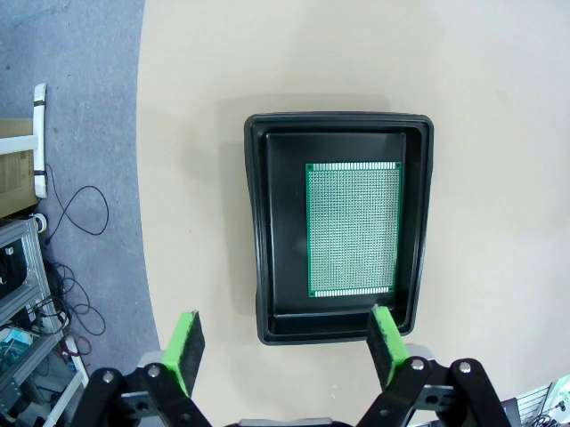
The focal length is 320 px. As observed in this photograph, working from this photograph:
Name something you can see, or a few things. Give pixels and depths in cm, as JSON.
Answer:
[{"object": "green BCB", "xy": [354, 228], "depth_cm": 26.4}]

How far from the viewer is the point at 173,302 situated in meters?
0.283

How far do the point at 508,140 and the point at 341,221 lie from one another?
0.182m

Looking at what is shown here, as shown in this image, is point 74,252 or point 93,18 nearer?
point 93,18

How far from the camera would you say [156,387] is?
0.299 feet

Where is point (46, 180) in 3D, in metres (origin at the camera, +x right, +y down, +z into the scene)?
(-1.013, -0.162, 1.097)

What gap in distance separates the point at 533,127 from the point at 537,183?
0.191 ft

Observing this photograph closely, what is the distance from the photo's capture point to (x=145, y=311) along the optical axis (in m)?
1.264

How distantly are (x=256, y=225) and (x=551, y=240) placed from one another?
1.083 ft

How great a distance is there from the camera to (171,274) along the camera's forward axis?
275 mm

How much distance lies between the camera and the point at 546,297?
0.980ft

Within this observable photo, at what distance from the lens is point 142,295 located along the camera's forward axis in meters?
1.242

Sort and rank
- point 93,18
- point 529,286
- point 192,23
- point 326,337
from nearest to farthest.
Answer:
point 192,23 → point 326,337 → point 529,286 → point 93,18

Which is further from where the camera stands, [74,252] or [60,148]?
[74,252]

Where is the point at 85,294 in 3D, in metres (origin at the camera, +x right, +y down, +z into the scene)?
(-0.913, 0.351, 1.244)

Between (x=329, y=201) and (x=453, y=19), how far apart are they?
7.91 inches

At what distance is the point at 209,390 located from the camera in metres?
0.316

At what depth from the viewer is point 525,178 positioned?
257 millimetres
